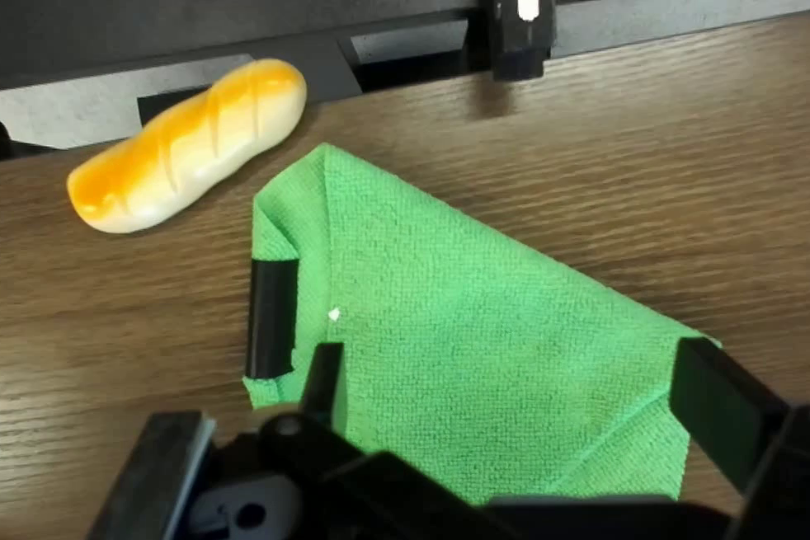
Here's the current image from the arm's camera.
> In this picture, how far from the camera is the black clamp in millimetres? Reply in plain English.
By my estimate, the black clamp is 212 millimetres from the camera.
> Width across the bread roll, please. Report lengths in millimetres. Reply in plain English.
To fit around the bread roll, the fingers should spread 34 millimetres.
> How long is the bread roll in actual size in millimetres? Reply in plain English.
The estimate for the length of the bread roll is 105 millimetres.
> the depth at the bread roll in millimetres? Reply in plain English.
Along the camera's viewing axis, the bread roll is 235 millimetres out.
